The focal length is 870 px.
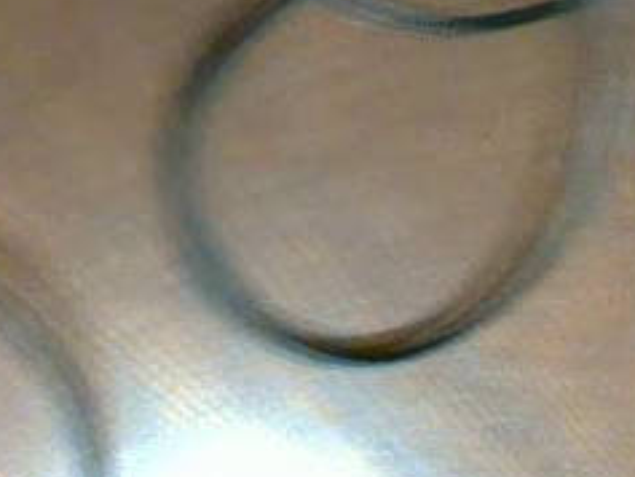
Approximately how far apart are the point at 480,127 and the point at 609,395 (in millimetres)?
81

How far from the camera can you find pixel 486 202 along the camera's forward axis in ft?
0.62

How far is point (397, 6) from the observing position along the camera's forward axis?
168 millimetres

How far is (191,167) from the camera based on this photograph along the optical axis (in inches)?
6.75

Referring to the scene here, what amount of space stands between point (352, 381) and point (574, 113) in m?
0.08

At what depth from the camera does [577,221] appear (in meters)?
0.20

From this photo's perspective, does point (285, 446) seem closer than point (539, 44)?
No

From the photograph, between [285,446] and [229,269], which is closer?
[229,269]

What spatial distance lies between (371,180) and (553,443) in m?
0.09

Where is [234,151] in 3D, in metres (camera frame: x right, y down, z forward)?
(-0.017, -0.017, 0.172)

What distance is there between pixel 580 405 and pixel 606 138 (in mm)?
69

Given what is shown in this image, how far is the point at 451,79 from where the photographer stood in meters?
0.18

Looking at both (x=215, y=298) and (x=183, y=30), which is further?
(x=215, y=298)

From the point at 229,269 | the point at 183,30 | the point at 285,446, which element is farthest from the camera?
the point at 285,446

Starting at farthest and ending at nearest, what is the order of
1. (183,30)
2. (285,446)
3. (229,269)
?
(285,446)
(229,269)
(183,30)

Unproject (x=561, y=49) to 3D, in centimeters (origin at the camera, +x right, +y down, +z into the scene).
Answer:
(5.0, -3.9, 17.9)

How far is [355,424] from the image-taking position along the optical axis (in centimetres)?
20.4

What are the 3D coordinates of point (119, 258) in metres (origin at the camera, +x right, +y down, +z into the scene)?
(-0.040, 0.004, 0.176)

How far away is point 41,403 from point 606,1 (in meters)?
0.14

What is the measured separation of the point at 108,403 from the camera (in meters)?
0.19

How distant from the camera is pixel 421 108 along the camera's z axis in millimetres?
177

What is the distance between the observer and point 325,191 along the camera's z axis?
0.18 meters
